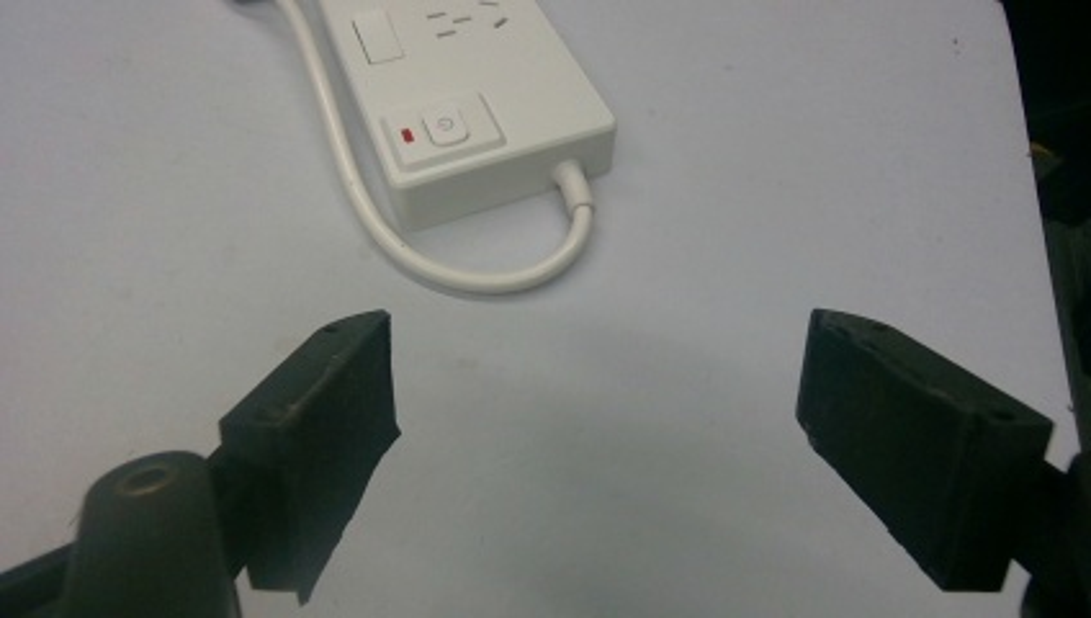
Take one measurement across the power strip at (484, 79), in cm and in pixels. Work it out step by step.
Actual span ≈ 8.4 cm
Edges: (364, 117), (568, 54)
Span in the image = √((568 − 364)² + (117 − 54)²) = 214 px
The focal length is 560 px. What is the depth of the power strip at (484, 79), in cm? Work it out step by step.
Depth = focal length × actual span ÷ span in the image = 560 × 8.4 ÷ 214 = 22.0 cm
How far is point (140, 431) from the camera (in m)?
0.168
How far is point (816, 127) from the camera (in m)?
0.247
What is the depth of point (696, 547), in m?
0.160
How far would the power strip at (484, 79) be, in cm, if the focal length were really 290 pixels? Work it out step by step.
Depth = focal length × actual span ÷ span in the image = 290 × 8.4 ÷ 214 = 11.4 cm
